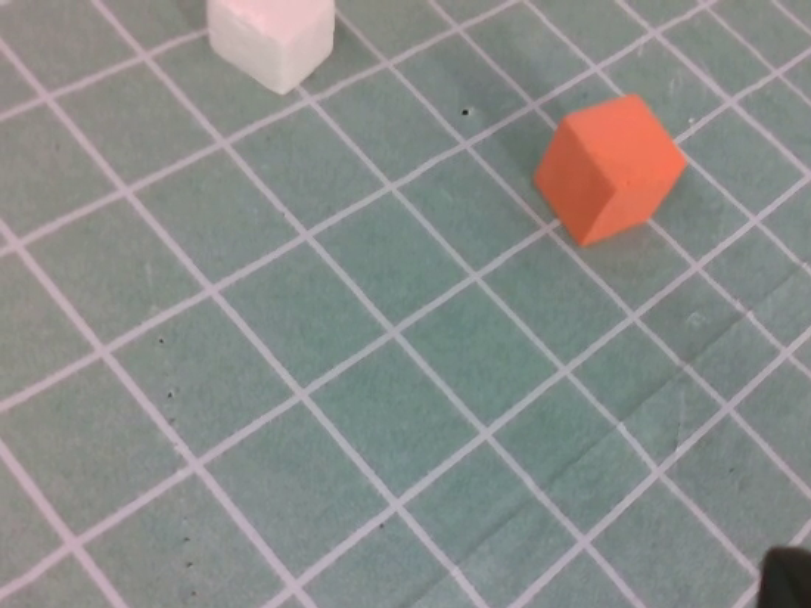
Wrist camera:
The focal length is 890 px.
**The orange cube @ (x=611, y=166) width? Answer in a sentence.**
The estimated width of the orange cube @ (x=611, y=166) is 5.0 centimeters.

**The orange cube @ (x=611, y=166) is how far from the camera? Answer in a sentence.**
In this image, the depth of the orange cube @ (x=611, y=166) is roughly 32.2 centimeters.

